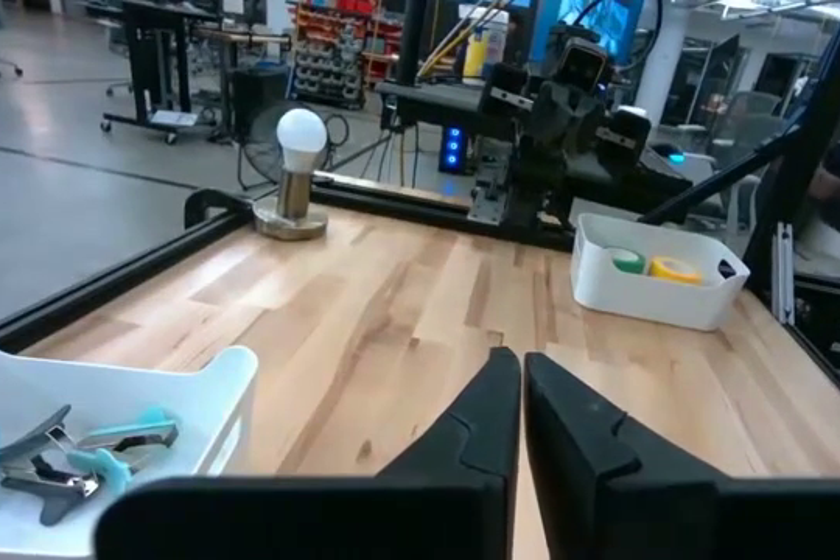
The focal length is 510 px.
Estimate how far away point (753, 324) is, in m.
0.677
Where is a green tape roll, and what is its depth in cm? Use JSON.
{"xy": [629, 262], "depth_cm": 65.5}
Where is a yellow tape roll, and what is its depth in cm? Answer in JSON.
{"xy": [669, 269], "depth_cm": 66.9}
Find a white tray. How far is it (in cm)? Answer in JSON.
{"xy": [638, 296], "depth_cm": 61.9}
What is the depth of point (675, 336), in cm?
60.7
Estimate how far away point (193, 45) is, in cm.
346.8
